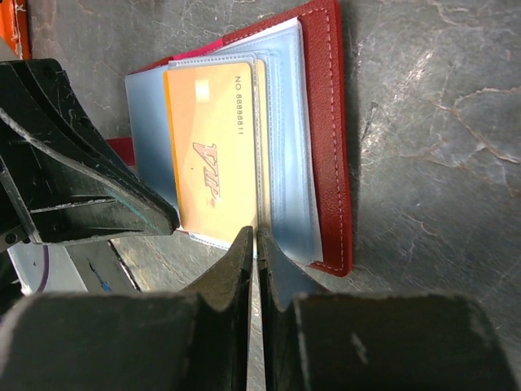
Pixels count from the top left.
Input: What's the fingertip-to-target distance if the target is the red cover at column 319, row 15? Tell me briefly.
Output: Looks like 0.092 m.
Input: What's the fingertip-to-target distance if the target is the yellow credit card at column 210, row 97? Tell me briefly.
Output: Looks like 0.066 m.
